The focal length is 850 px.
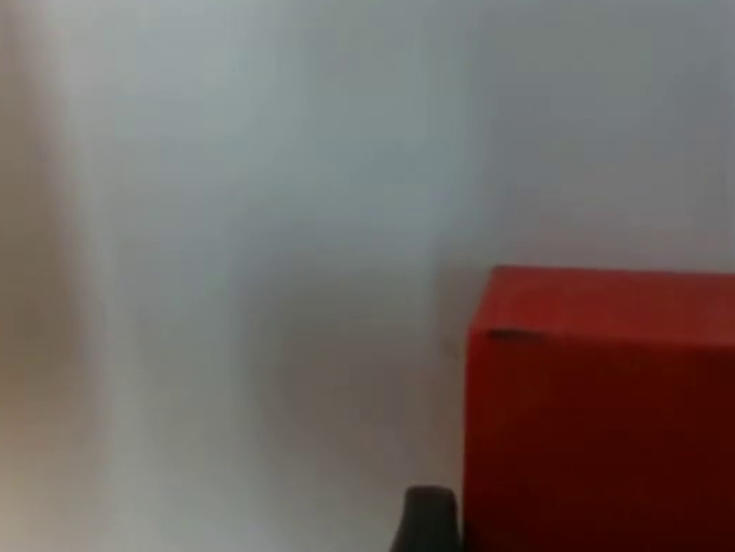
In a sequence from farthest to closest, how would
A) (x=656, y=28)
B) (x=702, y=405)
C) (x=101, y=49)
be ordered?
(x=101, y=49), (x=656, y=28), (x=702, y=405)

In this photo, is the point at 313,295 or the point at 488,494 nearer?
the point at 488,494

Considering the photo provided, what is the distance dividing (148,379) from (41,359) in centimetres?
2.3

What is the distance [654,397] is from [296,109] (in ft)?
0.276

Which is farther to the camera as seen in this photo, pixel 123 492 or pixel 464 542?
pixel 123 492

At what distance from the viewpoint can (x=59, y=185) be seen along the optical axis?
167mm

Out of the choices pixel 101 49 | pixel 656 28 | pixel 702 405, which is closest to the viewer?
pixel 702 405

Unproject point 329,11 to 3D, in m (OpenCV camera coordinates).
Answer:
(-0.007, -0.046, 0.151)

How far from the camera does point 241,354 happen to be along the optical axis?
0.165m

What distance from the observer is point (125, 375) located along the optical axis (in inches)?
6.73

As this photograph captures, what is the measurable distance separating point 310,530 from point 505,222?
7.2 cm

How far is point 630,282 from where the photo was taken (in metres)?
0.136

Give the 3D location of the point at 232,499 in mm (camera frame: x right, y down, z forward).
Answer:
(-27, 45, 170)

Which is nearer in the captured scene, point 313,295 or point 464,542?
point 464,542

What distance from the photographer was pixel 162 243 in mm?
165

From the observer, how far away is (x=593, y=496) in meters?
0.104

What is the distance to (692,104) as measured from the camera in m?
0.141

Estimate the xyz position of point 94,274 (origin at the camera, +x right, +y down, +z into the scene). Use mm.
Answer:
(-54, 0, 169)

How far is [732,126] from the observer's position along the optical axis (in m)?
0.140

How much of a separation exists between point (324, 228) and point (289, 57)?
31mm

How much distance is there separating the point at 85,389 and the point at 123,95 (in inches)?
2.31

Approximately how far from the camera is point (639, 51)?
0.141m
